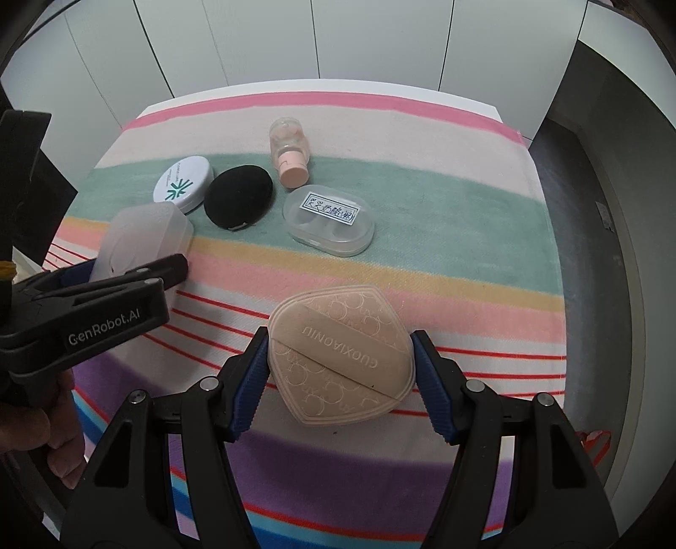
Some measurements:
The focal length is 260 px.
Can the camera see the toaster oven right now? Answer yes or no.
No
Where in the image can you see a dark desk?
This image doesn't seem to have a dark desk in it.
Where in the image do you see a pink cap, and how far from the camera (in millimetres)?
(290,156), 164 millimetres
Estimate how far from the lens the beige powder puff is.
That's 105 millimetres.
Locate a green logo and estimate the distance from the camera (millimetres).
(184,184), 171 millimetres
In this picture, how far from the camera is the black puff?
The depth is 169 millimetres.
